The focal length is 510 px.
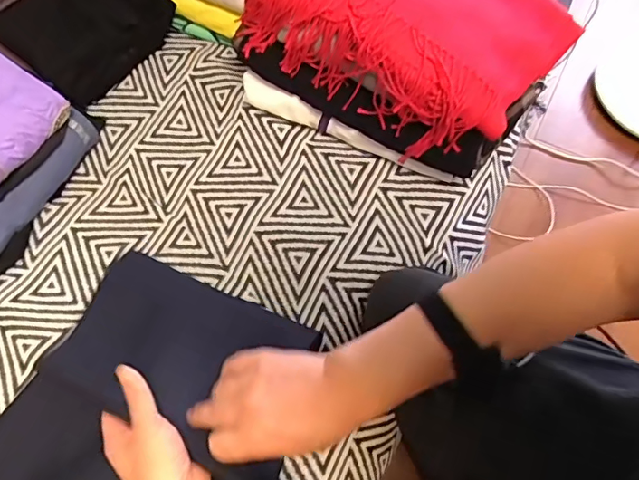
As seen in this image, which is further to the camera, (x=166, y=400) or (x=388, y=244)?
(x=388, y=244)

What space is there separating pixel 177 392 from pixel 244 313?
108 mm

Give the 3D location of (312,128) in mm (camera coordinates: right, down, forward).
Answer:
(-11, -155, 699)

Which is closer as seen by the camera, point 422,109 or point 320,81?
point 422,109

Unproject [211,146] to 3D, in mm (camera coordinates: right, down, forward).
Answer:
(-155, -133, 705)

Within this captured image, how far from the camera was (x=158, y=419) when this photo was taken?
1.460 ft

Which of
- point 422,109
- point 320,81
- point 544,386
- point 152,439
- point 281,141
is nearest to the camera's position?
point 152,439

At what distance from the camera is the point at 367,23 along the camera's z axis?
0.54m

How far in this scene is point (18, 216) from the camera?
61.9 centimetres

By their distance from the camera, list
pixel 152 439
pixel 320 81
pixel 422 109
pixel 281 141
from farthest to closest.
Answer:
pixel 281 141, pixel 320 81, pixel 422 109, pixel 152 439

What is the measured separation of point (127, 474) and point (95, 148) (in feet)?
1.51

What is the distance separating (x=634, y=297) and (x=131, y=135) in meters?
0.63

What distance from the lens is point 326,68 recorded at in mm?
613

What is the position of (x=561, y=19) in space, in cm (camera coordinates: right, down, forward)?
(27.4, -25.1, 59.3)

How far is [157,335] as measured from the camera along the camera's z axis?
1.766ft

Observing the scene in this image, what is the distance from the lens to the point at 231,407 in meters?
0.43

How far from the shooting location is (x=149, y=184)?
0.69m

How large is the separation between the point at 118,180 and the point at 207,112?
0.16 meters

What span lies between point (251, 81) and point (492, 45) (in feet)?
1.03

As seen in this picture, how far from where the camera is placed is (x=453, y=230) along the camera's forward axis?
676mm

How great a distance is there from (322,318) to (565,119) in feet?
3.10

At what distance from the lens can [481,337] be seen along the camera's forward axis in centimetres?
39.5

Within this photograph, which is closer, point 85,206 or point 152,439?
point 152,439
